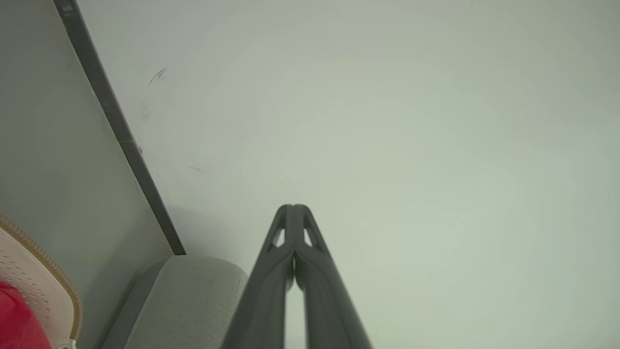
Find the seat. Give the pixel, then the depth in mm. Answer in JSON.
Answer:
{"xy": [184, 306], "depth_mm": 630}

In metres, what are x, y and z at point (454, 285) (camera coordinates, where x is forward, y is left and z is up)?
(0.796, -0.449, -0.344)

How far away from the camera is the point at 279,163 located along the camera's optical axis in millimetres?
611

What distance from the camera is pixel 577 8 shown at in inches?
17.58

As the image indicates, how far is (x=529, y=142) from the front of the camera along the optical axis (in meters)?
0.57

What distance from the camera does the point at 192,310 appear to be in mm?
625

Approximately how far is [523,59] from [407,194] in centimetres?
34.1

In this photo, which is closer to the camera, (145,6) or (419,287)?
(145,6)

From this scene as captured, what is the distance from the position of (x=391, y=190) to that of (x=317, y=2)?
42.3 cm

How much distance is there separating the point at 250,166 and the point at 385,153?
12.13 inches

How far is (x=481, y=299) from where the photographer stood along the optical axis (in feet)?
2.67

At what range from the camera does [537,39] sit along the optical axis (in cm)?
47.9

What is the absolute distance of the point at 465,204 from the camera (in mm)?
653

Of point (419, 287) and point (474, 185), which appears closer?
point (474, 185)

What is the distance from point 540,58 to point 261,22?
515 millimetres

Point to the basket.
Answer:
[1, 247]

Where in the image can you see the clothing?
(1,322)

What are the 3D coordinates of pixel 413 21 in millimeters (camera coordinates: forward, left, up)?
(481, -182, 269)

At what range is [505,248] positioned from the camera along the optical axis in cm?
71.1

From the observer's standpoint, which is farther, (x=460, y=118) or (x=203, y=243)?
(x=203, y=243)
